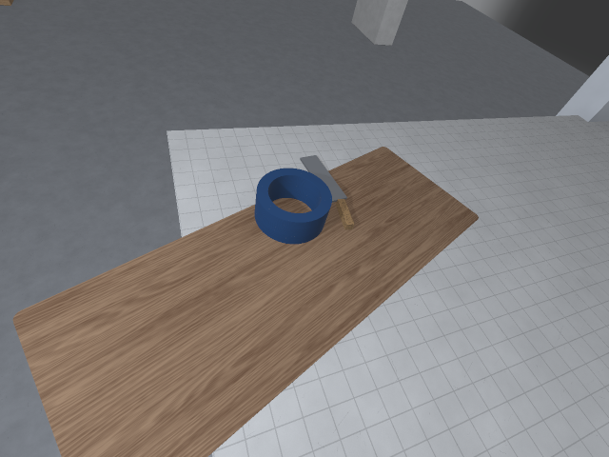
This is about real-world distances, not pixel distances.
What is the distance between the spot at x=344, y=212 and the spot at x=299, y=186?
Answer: 3 inches
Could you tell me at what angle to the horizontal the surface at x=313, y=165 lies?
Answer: 1°
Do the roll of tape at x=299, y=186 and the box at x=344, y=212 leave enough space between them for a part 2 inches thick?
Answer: No
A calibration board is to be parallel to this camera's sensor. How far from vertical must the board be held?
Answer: 49°
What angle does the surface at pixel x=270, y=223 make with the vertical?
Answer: 0°
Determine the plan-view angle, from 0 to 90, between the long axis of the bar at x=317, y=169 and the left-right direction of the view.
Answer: 64°
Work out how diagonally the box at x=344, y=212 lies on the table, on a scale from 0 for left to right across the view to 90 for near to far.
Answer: 78°
